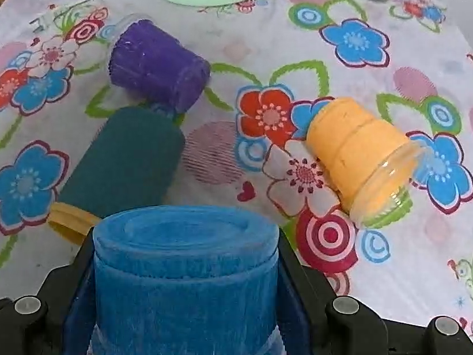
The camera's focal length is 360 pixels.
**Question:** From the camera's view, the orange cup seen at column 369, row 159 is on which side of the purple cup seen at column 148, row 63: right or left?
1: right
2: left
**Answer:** 1

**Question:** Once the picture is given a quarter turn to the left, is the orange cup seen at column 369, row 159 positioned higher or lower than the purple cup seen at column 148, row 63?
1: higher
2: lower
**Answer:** 1

